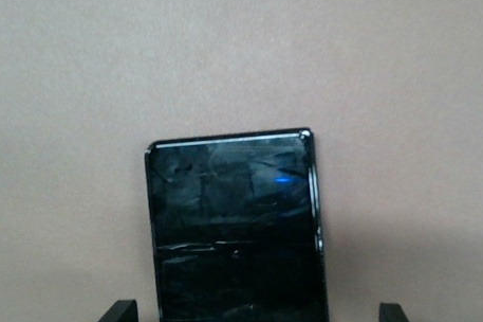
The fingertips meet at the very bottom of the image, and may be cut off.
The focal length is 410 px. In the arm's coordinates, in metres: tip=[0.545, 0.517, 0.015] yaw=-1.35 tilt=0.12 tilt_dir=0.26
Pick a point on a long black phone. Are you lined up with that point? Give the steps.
Long black phone: pixel (238, 247)
Where the gripper would land: (263, 307)
Error right in the image: about -0.010 m
Error up in the image: about 0.025 m
Image right, in the arm's axes = (cos(yaw), sin(yaw)) = (cos(-1.35), sin(-1.35)) = (0.219, -0.976)
Image up, in the arm's axes = (-sin(yaw), cos(yaw)) = (0.976, 0.219)
Move = error right * image right + error up * image up = -0.010 * (0.219, -0.976) + 0.025 * (0.976, 0.219) = (0.022, 0.015) m
New position = tip + move = (0.545, 0.517) + (0.022, 0.015) = (0.567, 0.532) m
Length of the move = sqrt(0.022^2 + 0.015^2) = 0.027 m
Lined up (within 0.02 m)? 0.027 >= 0.02, so no
